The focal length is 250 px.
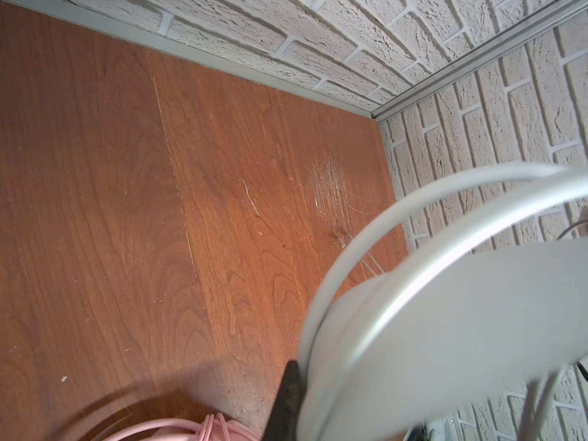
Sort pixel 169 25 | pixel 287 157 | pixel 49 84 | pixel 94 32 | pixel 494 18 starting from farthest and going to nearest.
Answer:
pixel 494 18 → pixel 287 157 → pixel 169 25 → pixel 94 32 → pixel 49 84

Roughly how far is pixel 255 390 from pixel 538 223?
670mm

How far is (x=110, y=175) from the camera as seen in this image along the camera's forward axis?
26.6 cm

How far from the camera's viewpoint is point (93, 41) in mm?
282

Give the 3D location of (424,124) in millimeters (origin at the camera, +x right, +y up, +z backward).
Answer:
(366, 250, -680)

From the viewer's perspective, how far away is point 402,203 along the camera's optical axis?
80mm

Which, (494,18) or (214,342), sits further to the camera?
(494,18)

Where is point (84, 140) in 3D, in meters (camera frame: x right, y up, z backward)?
(-0.206, 0.074, -0.258)

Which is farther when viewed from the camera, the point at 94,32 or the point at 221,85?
the point at 221,85

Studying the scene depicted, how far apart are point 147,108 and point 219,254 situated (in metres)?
0.182

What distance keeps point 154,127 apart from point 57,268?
0.167m

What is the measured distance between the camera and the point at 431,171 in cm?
67.8

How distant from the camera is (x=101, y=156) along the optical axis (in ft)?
0.869

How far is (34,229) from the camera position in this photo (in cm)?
22.2

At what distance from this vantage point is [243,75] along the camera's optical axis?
1.384 ft

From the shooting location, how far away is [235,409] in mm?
298

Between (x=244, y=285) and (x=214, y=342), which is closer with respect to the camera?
(x=214, y=342)

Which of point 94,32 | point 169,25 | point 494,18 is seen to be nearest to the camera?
point 94,32

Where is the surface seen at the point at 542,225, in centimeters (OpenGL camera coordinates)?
(55.9, -1.1, -52.5)

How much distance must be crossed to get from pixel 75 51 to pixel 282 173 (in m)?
0.271

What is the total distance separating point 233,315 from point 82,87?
0.281 m

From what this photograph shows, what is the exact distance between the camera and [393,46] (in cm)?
49.8

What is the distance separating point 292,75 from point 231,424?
53.3 centimetres
